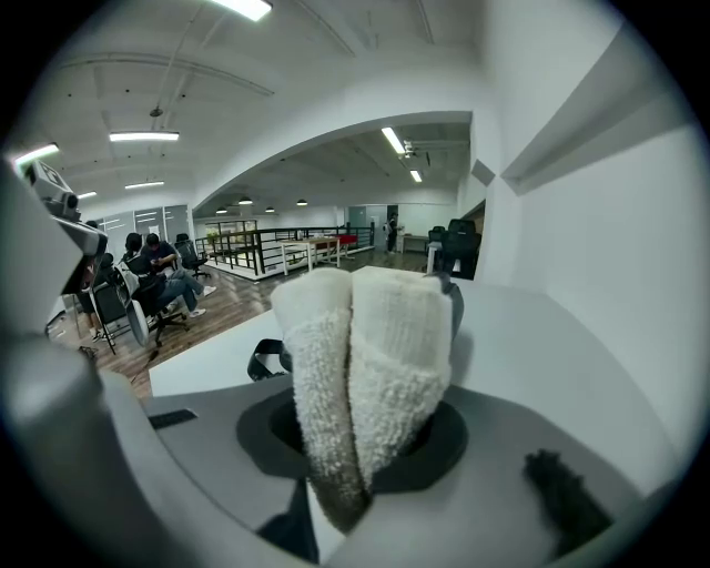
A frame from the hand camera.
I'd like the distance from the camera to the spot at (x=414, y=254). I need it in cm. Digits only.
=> 594.8
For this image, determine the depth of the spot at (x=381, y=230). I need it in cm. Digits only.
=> 571.4
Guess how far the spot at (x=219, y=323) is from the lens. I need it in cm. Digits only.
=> 162.9
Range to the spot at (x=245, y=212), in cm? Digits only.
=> 489.5
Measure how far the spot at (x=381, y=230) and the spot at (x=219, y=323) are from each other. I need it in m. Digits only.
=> 5.360
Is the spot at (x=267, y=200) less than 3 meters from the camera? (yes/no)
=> no
